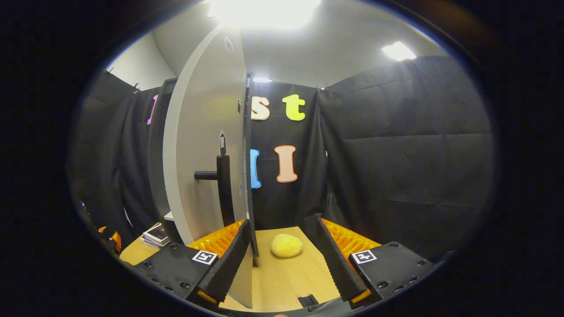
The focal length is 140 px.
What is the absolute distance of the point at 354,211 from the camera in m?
0.750

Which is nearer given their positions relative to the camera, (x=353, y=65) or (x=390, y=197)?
(x=390, y=197)

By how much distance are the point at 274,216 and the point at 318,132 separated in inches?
31.13

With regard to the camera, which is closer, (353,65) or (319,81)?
(353,65)

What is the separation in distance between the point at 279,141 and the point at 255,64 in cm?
81.1

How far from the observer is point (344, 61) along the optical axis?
2.705ft

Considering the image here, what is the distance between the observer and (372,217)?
0.624 meters

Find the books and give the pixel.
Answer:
[156,234]

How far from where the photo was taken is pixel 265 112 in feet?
3.095

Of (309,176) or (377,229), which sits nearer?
(377,229)

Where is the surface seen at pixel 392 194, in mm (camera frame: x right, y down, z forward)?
(544, 183, 530)

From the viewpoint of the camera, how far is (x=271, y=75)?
95.7cm

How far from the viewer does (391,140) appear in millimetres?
540

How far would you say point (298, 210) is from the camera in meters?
1.031

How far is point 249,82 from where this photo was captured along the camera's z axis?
399mm

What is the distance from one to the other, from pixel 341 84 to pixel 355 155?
59.2 centimetres

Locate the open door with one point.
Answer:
[198, 154]

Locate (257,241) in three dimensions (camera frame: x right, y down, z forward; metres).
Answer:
(-0.144, 0.522, 0.688)

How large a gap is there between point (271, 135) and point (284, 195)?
497mm
